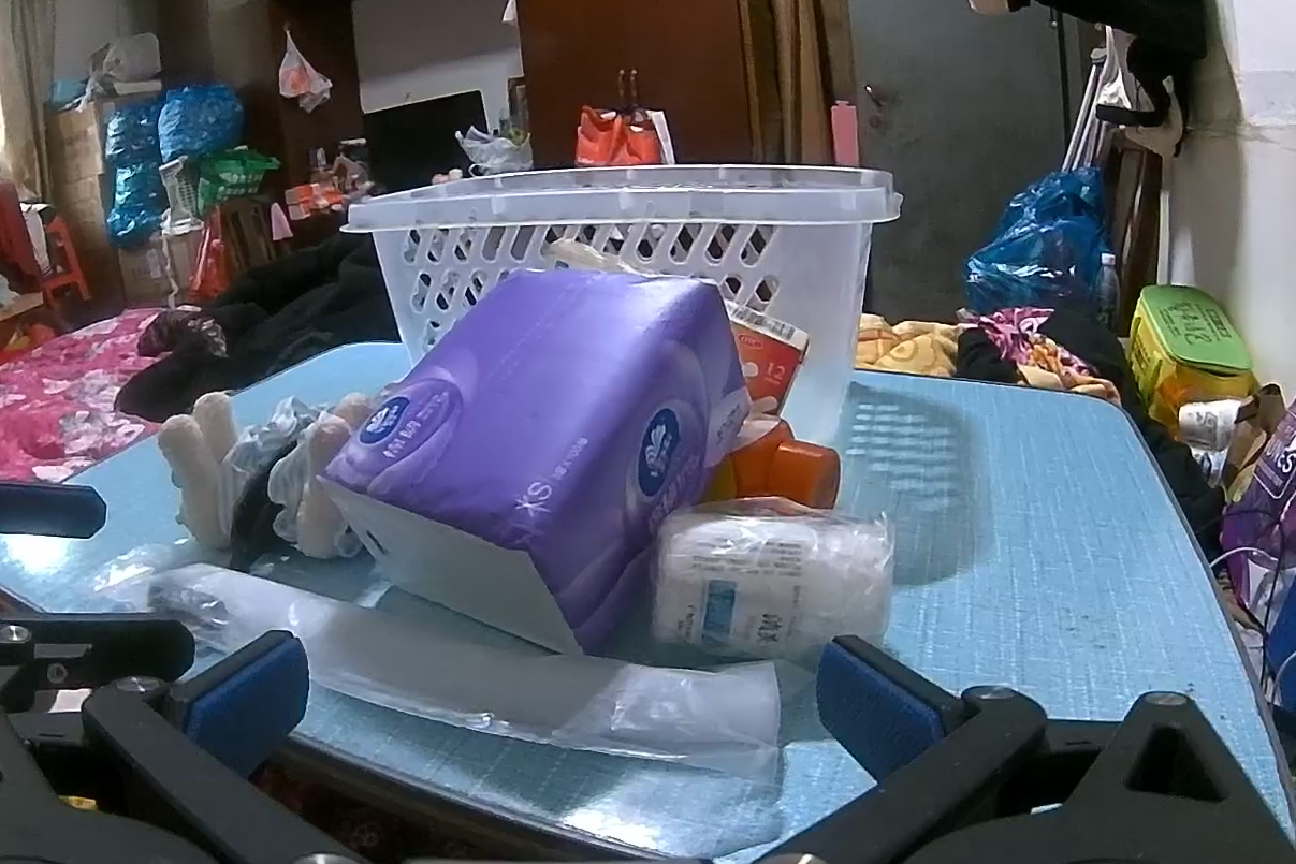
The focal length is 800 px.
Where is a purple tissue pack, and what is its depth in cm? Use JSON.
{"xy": [511, 481], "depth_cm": 22.1}
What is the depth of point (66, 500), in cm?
24.0
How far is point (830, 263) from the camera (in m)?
0.34
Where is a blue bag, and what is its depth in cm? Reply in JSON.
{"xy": [1048, 244], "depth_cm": 133.7}
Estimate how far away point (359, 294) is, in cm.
151.8
